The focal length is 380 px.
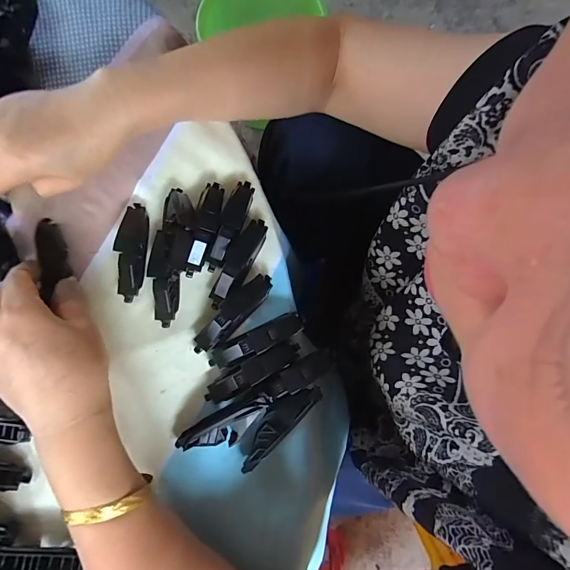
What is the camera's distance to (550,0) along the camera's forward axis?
4.154 feet

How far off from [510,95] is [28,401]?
34.3cm

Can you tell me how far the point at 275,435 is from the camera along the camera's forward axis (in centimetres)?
28.1

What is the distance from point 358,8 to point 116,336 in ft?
5.187

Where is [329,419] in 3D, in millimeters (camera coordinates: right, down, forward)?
(44, 135, 378)

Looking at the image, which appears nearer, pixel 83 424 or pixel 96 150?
pixel 83 424

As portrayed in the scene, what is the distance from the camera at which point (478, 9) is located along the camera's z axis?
128.8cm

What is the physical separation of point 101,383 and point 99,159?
0.165 metres

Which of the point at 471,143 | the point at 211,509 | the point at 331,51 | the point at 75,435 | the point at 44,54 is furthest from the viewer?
the point at 44,54

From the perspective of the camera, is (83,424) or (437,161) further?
(437,161)

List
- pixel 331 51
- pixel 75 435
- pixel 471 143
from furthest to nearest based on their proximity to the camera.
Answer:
pixel 331 51
pixel 471 143
pixel 75 435

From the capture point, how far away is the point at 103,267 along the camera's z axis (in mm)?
311

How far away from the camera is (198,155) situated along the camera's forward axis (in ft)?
1.084

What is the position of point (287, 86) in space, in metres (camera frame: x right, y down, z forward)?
(0.002, -0.171, 0.323)

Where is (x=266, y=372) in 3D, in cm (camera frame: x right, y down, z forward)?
(-1.4, 6.7, 28.7)

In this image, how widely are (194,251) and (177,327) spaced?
0.063 m

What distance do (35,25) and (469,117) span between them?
40.4cm

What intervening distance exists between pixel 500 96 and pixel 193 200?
235 millimetres

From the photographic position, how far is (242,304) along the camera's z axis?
11.65 inches

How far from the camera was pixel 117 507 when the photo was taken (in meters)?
0.221

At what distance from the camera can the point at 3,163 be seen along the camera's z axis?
0.835 ft

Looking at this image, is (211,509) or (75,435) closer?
(75,435)

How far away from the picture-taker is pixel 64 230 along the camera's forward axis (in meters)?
0.317
